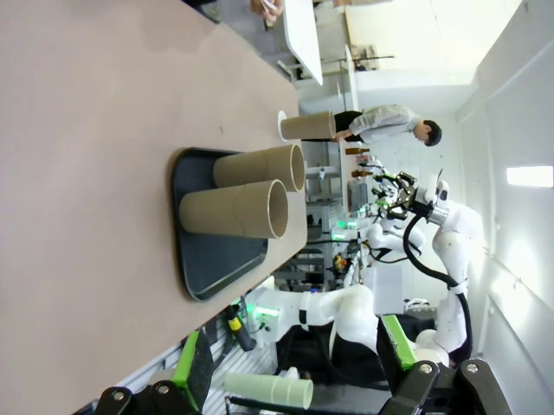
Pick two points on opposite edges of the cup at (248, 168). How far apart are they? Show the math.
Physical size: about 17.0 cm
Opposite edges: (214, 168), (304, 168)
Size in pixels = 304 - 214 = 90 px
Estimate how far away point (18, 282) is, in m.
0.227
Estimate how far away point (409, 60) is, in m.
3.481
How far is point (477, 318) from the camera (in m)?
3.729
